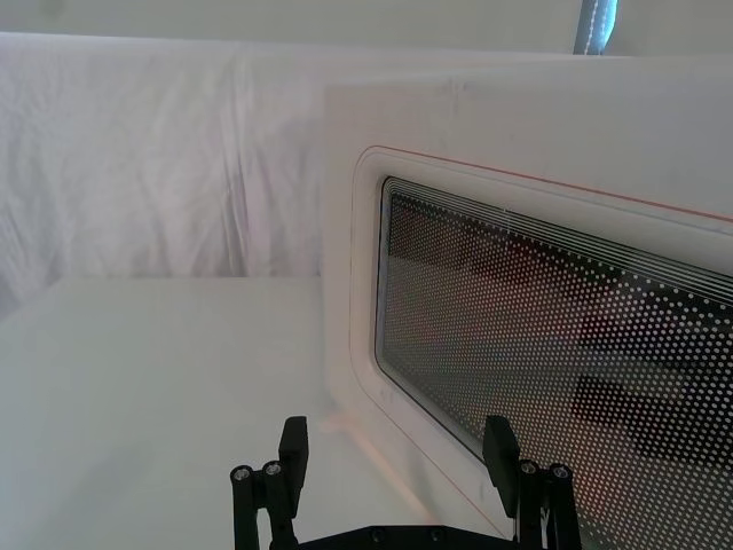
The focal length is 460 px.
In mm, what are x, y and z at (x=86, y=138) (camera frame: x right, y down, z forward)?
(-372, -182, 591)

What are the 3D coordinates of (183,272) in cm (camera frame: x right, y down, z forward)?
(-27.5, -0.6, 67.1)

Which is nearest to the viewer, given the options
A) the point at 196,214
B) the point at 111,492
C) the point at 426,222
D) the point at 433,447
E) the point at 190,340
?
the point at 426,222

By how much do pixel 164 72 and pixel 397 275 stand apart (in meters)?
0.490

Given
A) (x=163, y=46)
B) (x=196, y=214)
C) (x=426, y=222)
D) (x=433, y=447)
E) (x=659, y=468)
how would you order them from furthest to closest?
(x=196, y=214)
(x=163, y=46)
(x=433, y=447)
(x=426, y=222)
(x=659, y=468)

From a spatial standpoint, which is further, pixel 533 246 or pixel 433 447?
pixel 433 447

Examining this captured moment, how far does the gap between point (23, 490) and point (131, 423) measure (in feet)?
0.248

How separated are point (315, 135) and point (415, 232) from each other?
42.9 cm

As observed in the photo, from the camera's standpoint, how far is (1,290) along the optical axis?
2.115 feet

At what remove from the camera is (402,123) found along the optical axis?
0.229 metres

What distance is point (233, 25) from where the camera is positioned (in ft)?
2.567

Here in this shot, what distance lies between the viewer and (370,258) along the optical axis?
0.949 ft

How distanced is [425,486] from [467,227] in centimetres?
16.4

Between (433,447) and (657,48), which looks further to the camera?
(657,48)

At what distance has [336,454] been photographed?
0.326m

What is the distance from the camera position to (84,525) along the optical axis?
27.1 cm

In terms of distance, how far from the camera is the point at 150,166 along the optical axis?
0.615 metres

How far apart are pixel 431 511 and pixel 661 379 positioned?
17.5 centimetres

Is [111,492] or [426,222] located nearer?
[426,222]

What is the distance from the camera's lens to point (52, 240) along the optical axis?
630 mm

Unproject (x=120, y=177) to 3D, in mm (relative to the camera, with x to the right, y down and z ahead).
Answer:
(-339, -135, 613)

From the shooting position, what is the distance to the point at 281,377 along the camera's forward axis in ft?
1.356

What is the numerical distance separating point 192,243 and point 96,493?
1.378 feet
